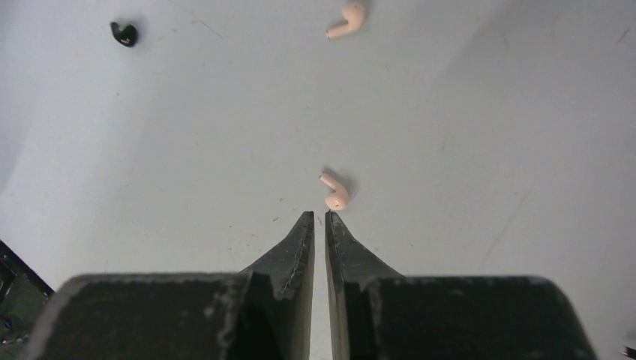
Does pixel [343, 21] appear closer to the camera than pixel [82, 206] in this picture?

yes

How far off is pixel [408, 27] from whoever took this picture (centimetres)? Roughly is fine.

roughly 23 centimetres

I'm trying to figure out how much farther back pixel [236, 229] is than pixel [437, 221]. Any idea (centimetres)? Roughly is fine.

roughly 4 centimetres

Find the depth of pixel [341, 41]. Use centimetres. Roughly is fine.

roughly 24 centimetres

Checking: how far is pixel [196, 124] from my camera right now (centimetres)? Roughly is fine.

roughly 27 centimetres

